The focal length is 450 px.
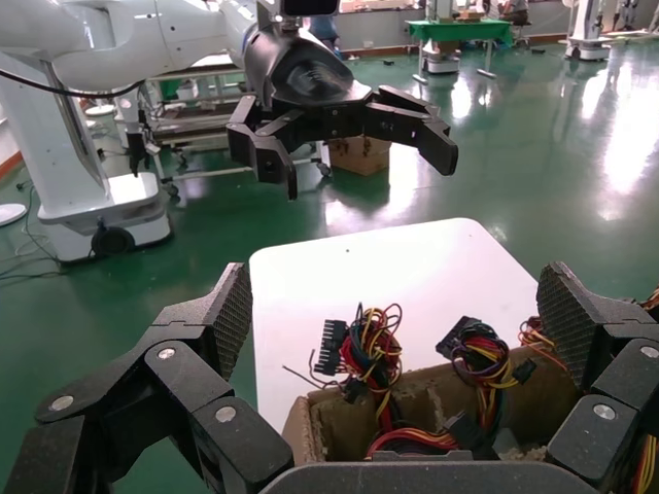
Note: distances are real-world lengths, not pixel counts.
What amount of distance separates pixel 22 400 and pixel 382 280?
1.156m

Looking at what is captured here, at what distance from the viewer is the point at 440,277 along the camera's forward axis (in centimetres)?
92.9

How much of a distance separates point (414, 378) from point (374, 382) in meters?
0.043

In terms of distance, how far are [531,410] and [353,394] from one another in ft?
0.618

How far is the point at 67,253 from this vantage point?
6.249 ft

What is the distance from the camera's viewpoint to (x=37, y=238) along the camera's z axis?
7.119 feet

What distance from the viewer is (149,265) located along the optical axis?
6.347 feet

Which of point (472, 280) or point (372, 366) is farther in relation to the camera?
point (472, 280)

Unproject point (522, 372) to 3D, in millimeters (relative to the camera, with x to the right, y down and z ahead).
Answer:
(146, 95, 328)

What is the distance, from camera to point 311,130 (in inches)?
13.75

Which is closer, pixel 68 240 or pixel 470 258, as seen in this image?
pixel 470 258

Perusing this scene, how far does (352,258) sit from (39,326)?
4.145 feet

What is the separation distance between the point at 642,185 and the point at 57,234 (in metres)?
2.957

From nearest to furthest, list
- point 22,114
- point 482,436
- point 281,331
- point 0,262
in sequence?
point 482,436 → point 281,331 → point 22,114 → point 0,262

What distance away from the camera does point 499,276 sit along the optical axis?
91.9 cm

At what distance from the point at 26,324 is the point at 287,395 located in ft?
4.540

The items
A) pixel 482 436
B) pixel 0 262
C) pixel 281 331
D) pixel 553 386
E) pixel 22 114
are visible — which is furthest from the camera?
pixel 0 262

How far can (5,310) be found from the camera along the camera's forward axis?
172.0cm

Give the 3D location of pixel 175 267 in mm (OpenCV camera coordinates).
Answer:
(-637, 84, 1919)

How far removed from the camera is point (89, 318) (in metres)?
1.659

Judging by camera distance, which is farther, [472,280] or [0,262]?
[0,262]

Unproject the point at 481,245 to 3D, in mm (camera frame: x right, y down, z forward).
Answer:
(354, -4, 1021)

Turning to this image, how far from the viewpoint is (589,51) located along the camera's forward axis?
198.16 inches
